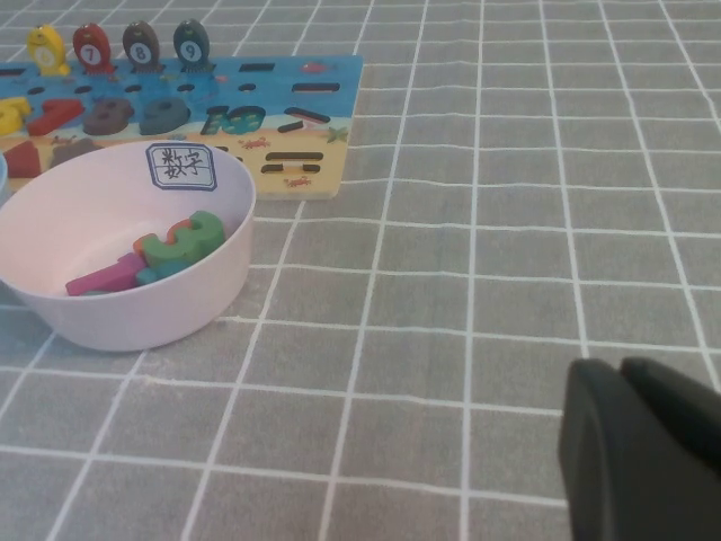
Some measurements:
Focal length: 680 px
The z-distance from the camera to the surface at (71, 106) is 0.467 meters.
The camera is separated from the surface at (316, 98) by 0.466 meters.
The 3D distance between the surface at (348, 268) and the surface at (113, 328) comes to 0.114 meters.
As far as I can tell, the surface at (569, 345) is 0.290 meters from the camera.
